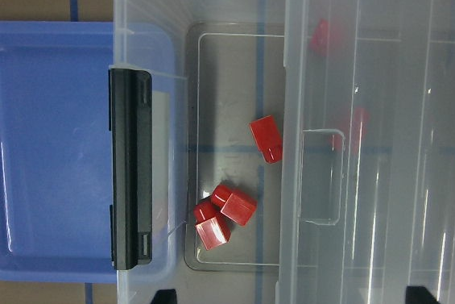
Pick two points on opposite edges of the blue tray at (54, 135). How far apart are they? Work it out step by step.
True span ≈ 33.5 cm
Edges: (57, 22), (57, 281)
Span in the image = 281 - 22 = 259 px
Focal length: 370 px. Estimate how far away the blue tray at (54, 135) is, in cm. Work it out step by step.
Depth = focal length · true span / span in the image = 370 · 33.5 / 259 = 47.9 cm
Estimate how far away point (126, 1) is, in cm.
31.1
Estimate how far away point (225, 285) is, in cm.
51.8
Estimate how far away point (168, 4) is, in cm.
39.5
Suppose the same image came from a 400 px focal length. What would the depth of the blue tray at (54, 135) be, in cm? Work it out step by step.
Depth = focal length · true span / span in the image = 400 · 33.5 / 259 = 51.7 cm
